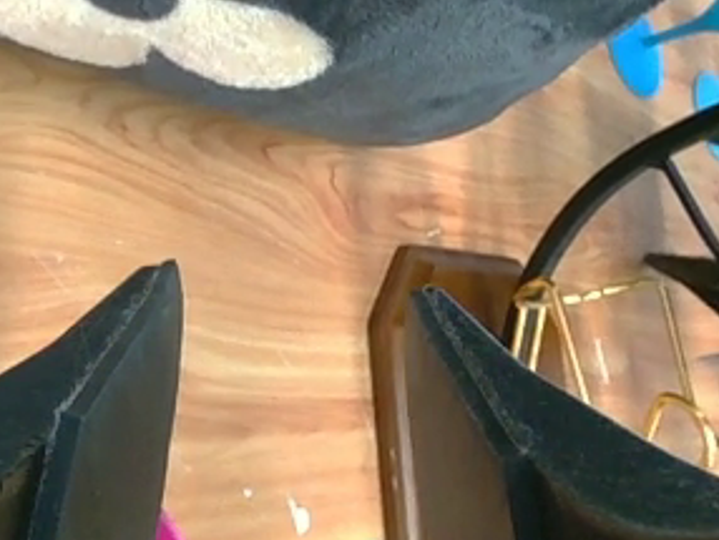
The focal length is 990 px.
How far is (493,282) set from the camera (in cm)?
49.2

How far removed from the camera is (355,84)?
10.81 inches

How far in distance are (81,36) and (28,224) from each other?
10.3 centimetres

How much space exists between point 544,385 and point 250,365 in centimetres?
29.1

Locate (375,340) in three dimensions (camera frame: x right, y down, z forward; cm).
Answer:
(0.7, 3.0, 43.8)

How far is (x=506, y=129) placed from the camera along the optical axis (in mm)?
555

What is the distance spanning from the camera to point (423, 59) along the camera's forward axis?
26.6cm

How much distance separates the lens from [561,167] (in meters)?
0.593

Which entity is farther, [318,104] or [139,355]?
[318,104]

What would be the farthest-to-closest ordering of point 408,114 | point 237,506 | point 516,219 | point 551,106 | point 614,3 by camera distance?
1. point 551,106
2. point 516,219
3. point 237,506
4. point 408,114
5. point 614,3

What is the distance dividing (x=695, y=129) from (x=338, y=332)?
171mm

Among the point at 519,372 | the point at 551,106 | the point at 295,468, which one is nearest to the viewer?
the point at 519,372

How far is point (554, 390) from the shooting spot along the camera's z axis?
10.2 cm

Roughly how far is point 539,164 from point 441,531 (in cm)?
48.0

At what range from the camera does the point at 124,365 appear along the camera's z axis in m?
0.103

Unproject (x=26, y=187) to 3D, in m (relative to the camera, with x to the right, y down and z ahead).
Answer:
(-0.114, -0.028, 0.327)

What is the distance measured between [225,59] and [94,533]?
181 mm

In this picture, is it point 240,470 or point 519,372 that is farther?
point 240,470

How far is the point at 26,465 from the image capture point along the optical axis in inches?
3.00

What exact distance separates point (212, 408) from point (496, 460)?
0.298 metres

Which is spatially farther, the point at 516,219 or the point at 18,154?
the point at 516,219

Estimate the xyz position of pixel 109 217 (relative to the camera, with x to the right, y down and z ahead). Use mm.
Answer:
(-91, -19, 350)

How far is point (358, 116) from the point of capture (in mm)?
306
